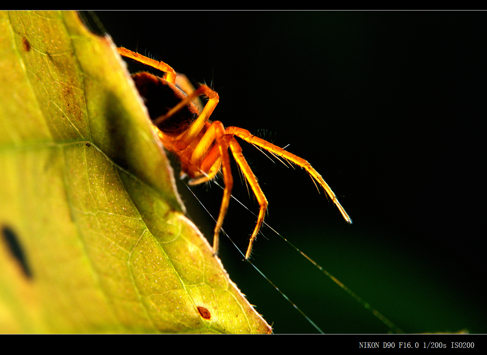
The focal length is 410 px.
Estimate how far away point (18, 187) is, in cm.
1.4
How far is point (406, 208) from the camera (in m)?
0.034
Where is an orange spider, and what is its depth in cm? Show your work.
Pixel: (205, 137)
Edge pixels: (118, 49), (349, 221)
Size in the image = √((349 − 118)² + (221 − 49)²) = 288 px
Real size ≈ 1.9 cm
Distance from the camera = focal length × real size / size in the image = 410 × 1.9 / 288 = 2.7 cm
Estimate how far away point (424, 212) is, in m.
0.034
